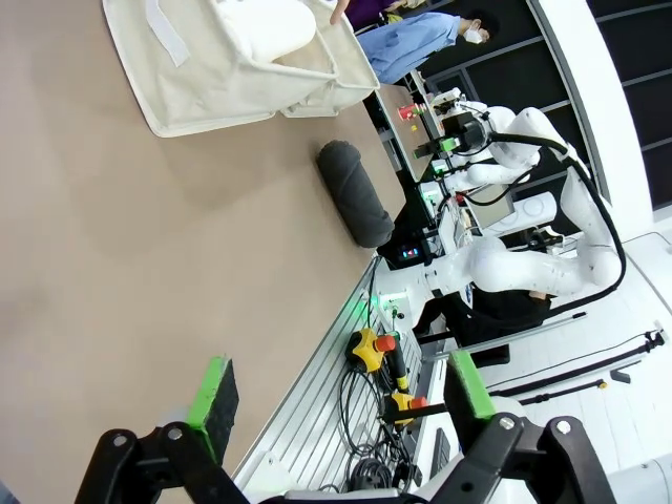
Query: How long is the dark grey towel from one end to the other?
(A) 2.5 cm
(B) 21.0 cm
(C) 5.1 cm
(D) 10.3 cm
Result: (B) 21.0 cm
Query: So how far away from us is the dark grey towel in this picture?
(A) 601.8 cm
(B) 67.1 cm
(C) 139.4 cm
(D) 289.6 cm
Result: (B) 67.1 cm
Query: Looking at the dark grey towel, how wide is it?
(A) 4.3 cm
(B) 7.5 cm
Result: (B) 7.5 cm
